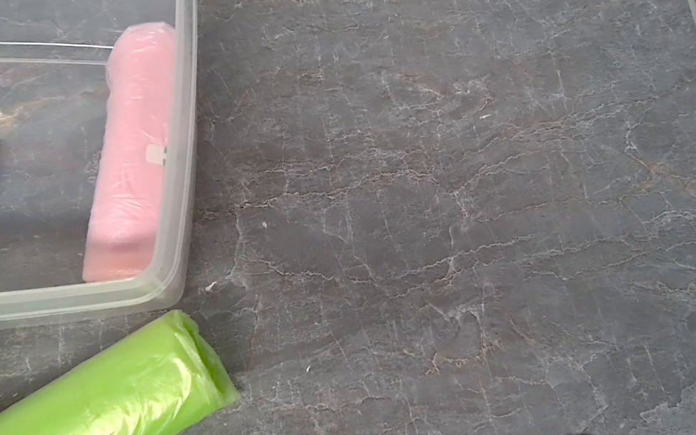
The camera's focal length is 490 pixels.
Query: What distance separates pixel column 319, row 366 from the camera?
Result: 0.284 metres
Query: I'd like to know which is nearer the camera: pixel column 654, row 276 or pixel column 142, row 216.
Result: Pixel column 142, row 216
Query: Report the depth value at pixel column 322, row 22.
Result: 0.366 metres
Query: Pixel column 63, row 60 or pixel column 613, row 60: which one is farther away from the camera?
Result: Pixel column 613, row 60
